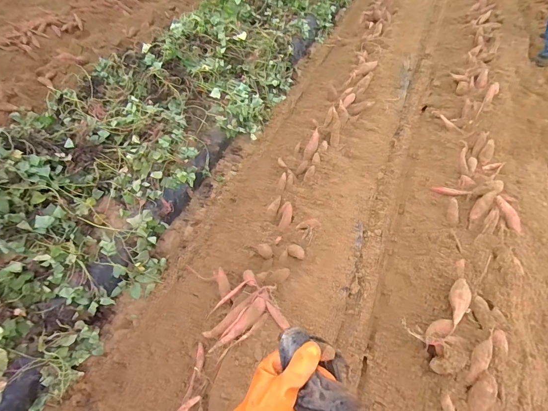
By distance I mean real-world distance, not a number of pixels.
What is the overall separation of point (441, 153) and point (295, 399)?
208.3cm

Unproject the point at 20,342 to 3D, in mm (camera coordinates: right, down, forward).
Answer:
(-942, 510, 1149)

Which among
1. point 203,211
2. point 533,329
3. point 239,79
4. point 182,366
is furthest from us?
point 239,79

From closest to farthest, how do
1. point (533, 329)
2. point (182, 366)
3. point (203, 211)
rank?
point (182, 366), point (533, 329), point (203, 211)

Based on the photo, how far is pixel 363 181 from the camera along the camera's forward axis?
6.328 ft

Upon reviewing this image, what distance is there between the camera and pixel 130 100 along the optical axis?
1897mm

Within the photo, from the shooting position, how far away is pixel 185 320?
1.41m

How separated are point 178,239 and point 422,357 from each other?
125.7cm

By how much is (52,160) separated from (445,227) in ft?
6.62

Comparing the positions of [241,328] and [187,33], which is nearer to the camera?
[241,328]

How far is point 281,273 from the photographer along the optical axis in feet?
4.76

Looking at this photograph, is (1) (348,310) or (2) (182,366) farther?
(1) (348,310)

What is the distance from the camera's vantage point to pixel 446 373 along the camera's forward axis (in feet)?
3.92

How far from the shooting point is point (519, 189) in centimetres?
185.0

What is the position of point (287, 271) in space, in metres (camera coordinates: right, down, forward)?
(0.057, 0.295, 1.453)

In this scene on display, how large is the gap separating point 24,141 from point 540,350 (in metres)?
2.42

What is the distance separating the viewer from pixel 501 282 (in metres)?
1.44

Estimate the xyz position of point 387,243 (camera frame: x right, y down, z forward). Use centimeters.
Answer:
(58.0, 19.8, 171.0)

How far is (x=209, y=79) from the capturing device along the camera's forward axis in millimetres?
2290

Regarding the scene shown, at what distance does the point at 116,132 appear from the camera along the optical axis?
5.838ft

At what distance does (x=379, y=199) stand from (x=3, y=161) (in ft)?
6.17

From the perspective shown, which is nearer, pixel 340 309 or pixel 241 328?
pixel 241 328

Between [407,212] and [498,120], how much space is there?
0.98 metres
